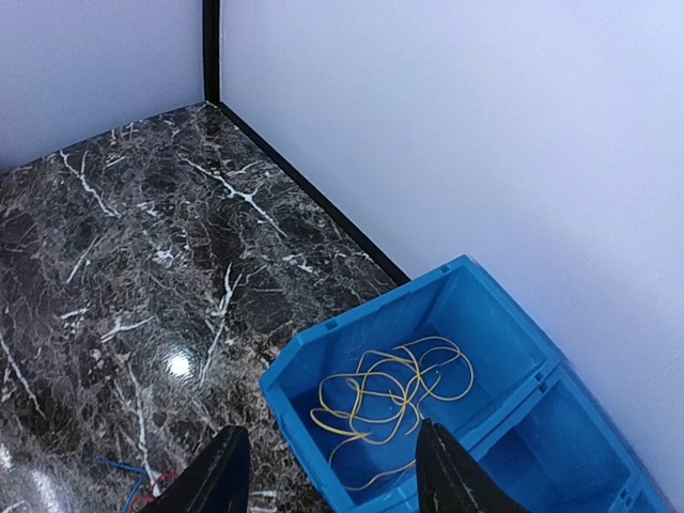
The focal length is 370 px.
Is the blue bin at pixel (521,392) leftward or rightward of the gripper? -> right
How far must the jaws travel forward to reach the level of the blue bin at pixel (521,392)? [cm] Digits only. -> 13.3
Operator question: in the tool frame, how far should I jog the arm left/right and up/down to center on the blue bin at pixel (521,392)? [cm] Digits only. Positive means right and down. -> (16.0, 13.3)
